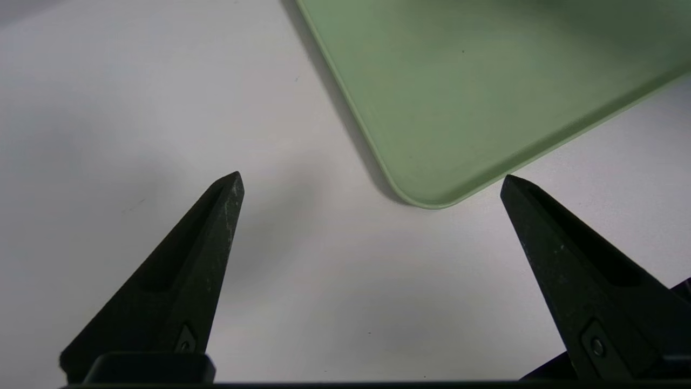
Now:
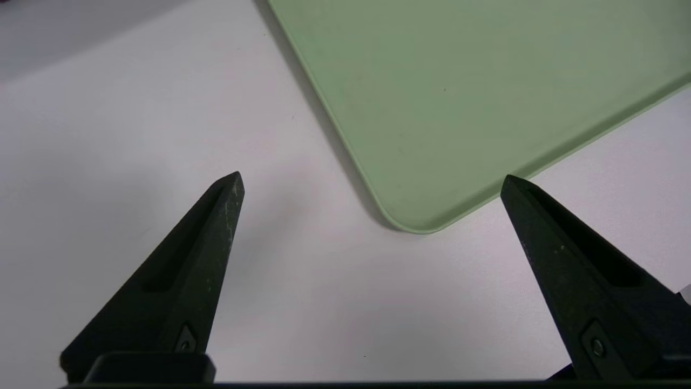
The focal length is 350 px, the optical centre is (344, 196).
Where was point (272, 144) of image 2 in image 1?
[274, 113]
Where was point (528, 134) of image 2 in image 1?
[549, 103]
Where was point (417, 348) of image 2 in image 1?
[425, 324]
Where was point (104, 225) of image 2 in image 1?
[101, 200]
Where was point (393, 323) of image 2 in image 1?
[401, 300]
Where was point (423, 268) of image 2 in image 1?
[433, 244]
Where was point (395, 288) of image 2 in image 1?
[404, 264]
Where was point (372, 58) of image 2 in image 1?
[382, 18]
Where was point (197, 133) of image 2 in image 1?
[195, 101]
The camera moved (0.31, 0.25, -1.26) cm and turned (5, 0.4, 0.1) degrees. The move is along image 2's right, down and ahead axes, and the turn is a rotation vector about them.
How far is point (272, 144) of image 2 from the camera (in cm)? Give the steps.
Same point in image 1: (274, 113)
Lens distortion: small
With the camera's turn undone = (274, 113) rotated by (-5, -0.4, -0.1) degrees = (273, 145)
Shift in x = 273 - 272 = 1 px, too small to triangulate
Depth ≈ 24.6 cm
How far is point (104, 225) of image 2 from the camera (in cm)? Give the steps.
Same point in image 1: (101, 200)
Lens distortion: small
With the camera's turn undone = (101, 200) rotated by (-5, -0.4, -0.1) degrees = (96, 231)
Shift in x = 96 - 104 = -8 px, too small to triangulate
Depth ≈ 23.0 cm
